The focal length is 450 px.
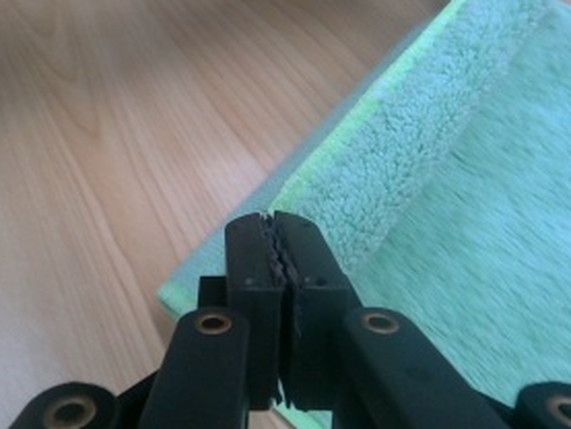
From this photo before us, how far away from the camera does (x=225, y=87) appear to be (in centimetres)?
21.3

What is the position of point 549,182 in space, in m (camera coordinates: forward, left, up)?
(0.195, -0.105, 0.013)

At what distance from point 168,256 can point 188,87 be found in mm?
89

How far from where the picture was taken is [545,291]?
0.171m

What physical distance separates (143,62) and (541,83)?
189 millimetres

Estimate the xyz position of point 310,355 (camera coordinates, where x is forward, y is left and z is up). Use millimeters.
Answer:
(76, -4, -24)

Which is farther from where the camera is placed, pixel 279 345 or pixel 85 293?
pixel 85 293

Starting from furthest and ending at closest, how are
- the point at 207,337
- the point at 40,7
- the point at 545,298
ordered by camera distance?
the point at 40,7, the point at 545,298, the point at 207,337

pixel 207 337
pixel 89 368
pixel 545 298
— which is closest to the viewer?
pixel 207 337

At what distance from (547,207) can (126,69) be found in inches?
7.69

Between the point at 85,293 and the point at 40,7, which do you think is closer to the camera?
the point at 85,293

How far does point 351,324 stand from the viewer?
0.237 ft

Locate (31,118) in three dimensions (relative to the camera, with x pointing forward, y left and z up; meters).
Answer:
(0.197, 0.119, 0.045)

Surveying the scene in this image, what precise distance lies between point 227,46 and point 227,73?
0.76 inches

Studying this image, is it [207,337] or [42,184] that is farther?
[42,184]

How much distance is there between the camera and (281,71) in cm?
22.0

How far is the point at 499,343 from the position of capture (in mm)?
160

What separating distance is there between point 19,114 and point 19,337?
0.358 ft

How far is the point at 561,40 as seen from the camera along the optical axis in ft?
0.781

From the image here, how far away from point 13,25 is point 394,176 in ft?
0.710

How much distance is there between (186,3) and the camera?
244 millimetres

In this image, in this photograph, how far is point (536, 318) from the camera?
0.165 metres

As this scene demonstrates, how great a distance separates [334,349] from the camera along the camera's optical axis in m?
0.075
